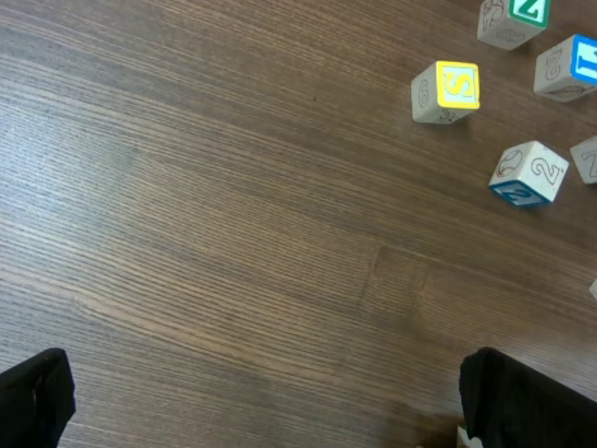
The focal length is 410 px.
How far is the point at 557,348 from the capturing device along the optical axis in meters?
0.298

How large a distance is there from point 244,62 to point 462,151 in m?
0.161

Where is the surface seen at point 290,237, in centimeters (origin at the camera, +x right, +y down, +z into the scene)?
(-0.6, 0.8, 25.8)

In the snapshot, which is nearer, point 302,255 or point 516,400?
point 516,400

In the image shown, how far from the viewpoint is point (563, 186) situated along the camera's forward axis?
31.1cm

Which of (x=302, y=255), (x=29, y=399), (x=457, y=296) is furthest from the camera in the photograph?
(x=457, y=296)

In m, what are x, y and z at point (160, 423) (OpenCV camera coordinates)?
(-0.079, 0.114, 0.230)

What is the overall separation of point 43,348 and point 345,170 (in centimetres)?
20.8

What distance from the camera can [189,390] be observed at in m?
0.235

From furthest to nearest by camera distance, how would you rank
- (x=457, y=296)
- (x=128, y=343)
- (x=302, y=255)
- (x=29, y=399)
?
1. (x=457, y=296)
2. (x=302, y=255)
3. (x=128, y=343)
4. (x=29, y=399)

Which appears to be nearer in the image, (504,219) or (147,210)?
(147,210)

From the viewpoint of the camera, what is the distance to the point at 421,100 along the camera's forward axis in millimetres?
274

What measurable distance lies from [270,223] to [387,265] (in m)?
0.082

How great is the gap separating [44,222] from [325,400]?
0.646 ft

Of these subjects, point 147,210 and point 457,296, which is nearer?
point 147,210

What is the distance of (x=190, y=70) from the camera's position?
252 mm

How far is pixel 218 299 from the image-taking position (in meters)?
0.244

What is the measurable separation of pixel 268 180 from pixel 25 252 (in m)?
0.146

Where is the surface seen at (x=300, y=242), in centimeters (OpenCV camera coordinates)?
(0.1, 1.2, 25.9)

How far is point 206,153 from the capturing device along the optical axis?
0.250m

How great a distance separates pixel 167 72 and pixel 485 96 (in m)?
0.221

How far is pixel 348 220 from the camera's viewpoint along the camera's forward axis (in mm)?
268

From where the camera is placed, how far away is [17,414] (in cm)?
7.3
